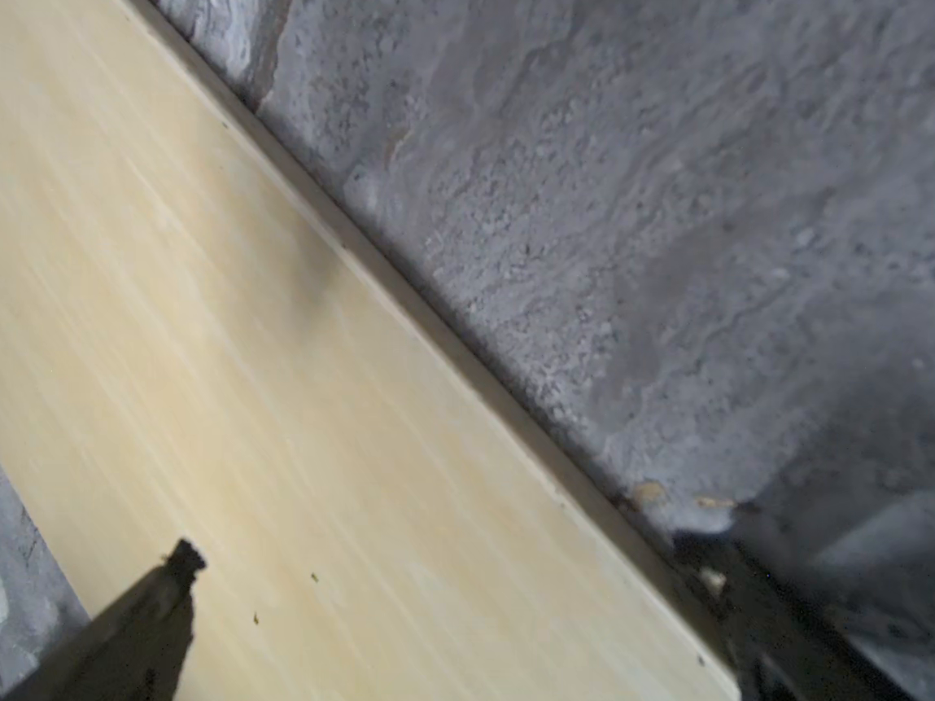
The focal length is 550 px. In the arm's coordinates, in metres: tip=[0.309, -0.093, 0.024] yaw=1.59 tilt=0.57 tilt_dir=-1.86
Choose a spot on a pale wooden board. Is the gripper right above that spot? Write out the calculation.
Pale wooden board: pixel (211, 380)
Spot straight below the gripper: (513, 528)
Gap right in the picture ≈ -0.098 m
Gap up in the picture ≈ 0.005 m
Picture right, in the arm's axes = (cos(yaw), sin(yaw)) = (cos(1.59), sin(1.59)) = (-0.019, 1.000)
Picture up, in the arm's axes = (-sin(yaw), cos(yaw)) = (-1.000, -0.019)
Move = gap right × picture right + gap up × picture up = -0.098 × (-0.019, 1.000) + 0.005 × (-1.000, -0.019) = (-0.003, -0.098) m
Target = tip + move = (0.309, -0.093) + (-0.003, -0.098) = (0.306, -0.191) m
Distance to move = √((-0.003)² + (-0.098)²) = 0.098 m
Lined up (within 0.02 m)? 0.098 ≥ 0.02, so no
